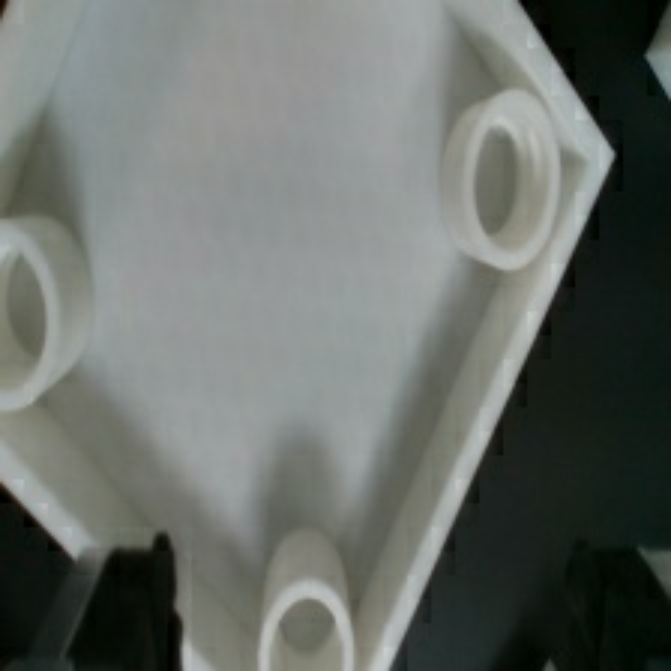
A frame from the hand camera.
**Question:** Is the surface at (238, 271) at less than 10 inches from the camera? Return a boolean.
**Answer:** true

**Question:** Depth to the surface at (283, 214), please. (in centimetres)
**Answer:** About 17.2 centimetres.

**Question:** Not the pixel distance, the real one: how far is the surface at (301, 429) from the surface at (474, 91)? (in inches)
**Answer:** Somewhere around 3.8 inches.

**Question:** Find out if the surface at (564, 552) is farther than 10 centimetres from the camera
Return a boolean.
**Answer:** true

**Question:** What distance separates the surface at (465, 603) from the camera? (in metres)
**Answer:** Roughly 0.197 metres.

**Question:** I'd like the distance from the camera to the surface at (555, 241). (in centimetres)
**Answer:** I'd say 15.9 centimetres.

